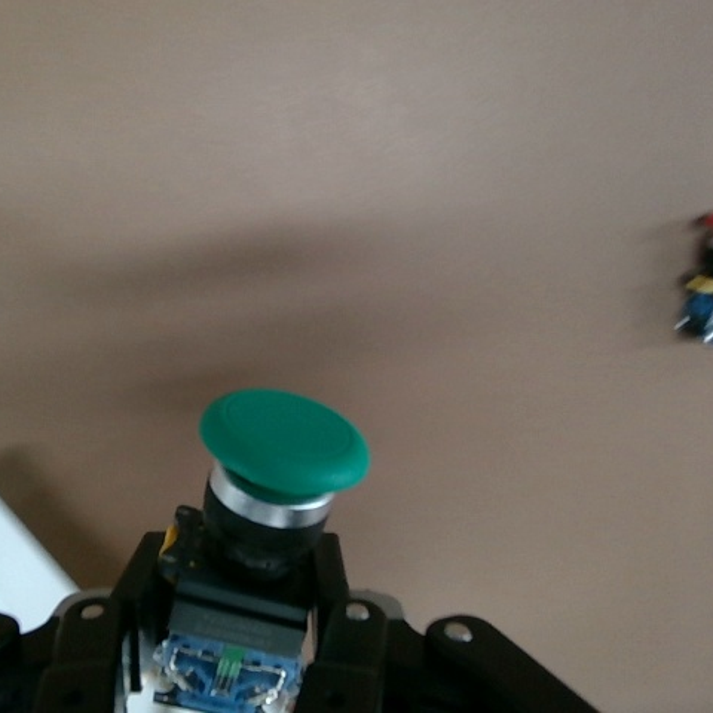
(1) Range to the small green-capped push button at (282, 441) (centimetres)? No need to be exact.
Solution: Maybe 13 centimetres.
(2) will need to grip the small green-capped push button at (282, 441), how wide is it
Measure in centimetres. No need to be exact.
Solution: I'd put it at 4 centimetres.
